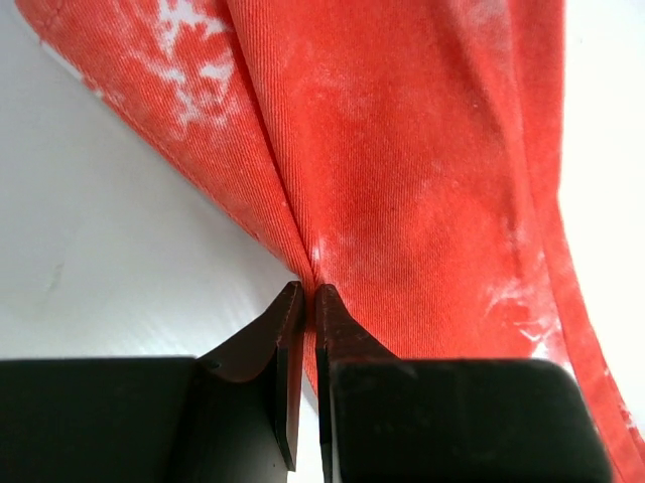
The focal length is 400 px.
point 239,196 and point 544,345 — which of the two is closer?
point 239,196

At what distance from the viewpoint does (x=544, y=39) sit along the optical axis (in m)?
0.17

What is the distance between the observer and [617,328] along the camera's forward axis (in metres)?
0.24

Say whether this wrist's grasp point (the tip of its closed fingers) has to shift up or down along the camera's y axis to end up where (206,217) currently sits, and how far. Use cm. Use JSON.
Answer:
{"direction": "up", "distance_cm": 2.8}

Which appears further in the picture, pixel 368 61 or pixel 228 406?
pixel 368 61

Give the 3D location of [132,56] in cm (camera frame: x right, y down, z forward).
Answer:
(-6.4, -6.4, 13.0)

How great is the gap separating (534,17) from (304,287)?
15.2cm

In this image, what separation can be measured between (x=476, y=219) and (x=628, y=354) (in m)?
0.17

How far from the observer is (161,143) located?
5.56 inches

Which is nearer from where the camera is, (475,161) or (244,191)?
(244,191)

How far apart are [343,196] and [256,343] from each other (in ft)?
0.28

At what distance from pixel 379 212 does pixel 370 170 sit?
0.02 metres

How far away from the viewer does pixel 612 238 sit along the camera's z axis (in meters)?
0.22

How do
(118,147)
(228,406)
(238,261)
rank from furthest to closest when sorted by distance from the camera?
(238,261) → (118,147) → (228,406)

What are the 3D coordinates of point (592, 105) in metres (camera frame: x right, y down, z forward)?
(0.135, -0.072, 0.198)

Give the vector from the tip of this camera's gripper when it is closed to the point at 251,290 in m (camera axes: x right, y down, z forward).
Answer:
(-0.026, 0.002, 0.021)

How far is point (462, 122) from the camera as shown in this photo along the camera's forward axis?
0.17 metres

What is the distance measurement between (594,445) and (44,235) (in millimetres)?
170

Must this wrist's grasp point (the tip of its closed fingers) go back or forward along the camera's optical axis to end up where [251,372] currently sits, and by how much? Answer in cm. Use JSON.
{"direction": "back", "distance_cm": 8.2}

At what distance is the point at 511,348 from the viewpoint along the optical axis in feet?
0.66

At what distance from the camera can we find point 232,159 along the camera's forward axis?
0.464 feet

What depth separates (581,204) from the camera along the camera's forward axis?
0.691ft

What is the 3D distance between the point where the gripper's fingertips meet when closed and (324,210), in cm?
3.1

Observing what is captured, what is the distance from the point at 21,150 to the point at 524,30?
0.20m

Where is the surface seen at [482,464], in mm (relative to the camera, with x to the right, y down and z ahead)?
(12, 16, 29)

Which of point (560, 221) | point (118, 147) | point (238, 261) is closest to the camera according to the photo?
point (118, 147)

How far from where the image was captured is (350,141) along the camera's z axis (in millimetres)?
156
